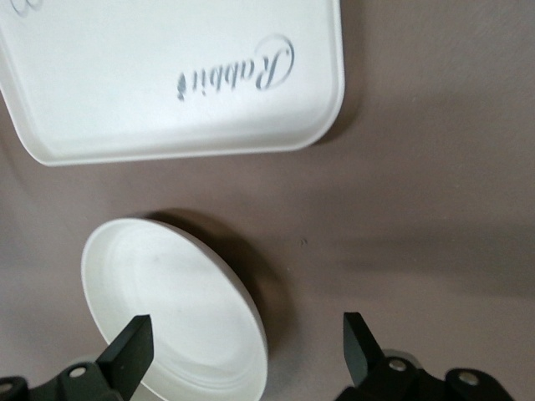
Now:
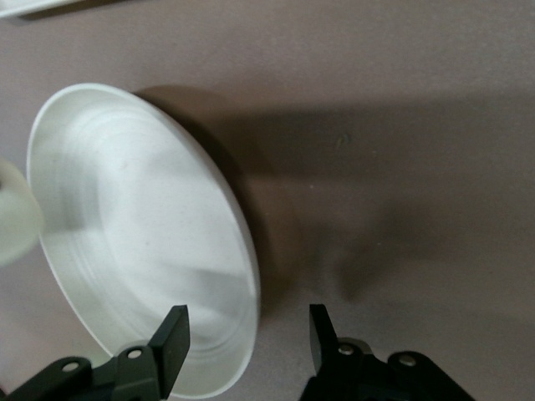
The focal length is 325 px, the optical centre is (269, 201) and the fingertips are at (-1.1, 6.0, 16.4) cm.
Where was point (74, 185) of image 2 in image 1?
[117, 273]
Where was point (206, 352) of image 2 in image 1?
[233, 383]
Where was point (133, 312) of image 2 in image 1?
[171, 360]
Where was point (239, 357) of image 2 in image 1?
[258, 383]
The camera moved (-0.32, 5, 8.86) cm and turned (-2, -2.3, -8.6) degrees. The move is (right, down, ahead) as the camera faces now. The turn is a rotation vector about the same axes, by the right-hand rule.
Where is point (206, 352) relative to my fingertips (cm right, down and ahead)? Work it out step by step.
Match in image 1: (233, 383)
Lens distortion: small
Without the rotation = (233, 383) rotated by (2, 2.3, 8.6) degrees = (221, 361)
Shift in x = 221 - 206 = 15 px
Pixels from centre = 221 - 269 = -48 px
Depth = (focal length · move right - pixels from centre · move ahead) / shift = (325 · (-0.32) - (-48) · 8.86) / 15 = (-104 - (-425.28)) / 15 = 321.28 / 15 = 21.4 cm
Right of the camera ≈ -4.2 cm
Down from the camera ≈ 10.1 cm
From the fingertips = (right, down, depth) - fingertips = (-4.2, 10.1, 21.4) - (-1.1, 6.0, 16.4) = (-3.1, 4.1, 5.0) cm
Between the fingers? no
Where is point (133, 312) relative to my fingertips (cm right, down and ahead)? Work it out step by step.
Match in image 1: (171, 360)
Lens distortion: small
Without the rotation = (171, 360) rotated by (2, 2.3, 8.6) degrees = (165, 329)
Shift in x = 165 - 133 = 32 px
Pixels from centre = 165 - 269 = -104 px
Depth = (focal length · move right - pixels from centre · move ahead) / shift = (325 · (-0.32) - (-104) · 8.86) / 32 = (-104 - (-921.44)) / 32 = 817.44 / 32 = 25.5 cm
Right of the camera = (x - centre x) · depth / focal length = (133 - 269) · 25.5 / 325 = -10.7 cm
Down from the camera = (y - centre y) · depth / focal length = (312 - 201) · 25.5 / 325 = 8.7 cm
From the fingertips = (right, down, depth) - fingertips = (-10.7, 8.7, 25.5) - (-1.1, 6.0, 16.4) = (-9.6, 2.7, 9.1) cm
Between the fingers? no
